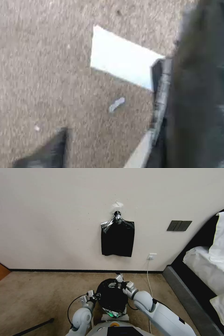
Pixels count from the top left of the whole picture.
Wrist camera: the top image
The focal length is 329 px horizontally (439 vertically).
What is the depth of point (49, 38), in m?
0.410
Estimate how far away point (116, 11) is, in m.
0.468
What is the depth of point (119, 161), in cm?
39.3
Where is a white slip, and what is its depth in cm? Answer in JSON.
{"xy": [123, 58], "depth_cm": 44.5}
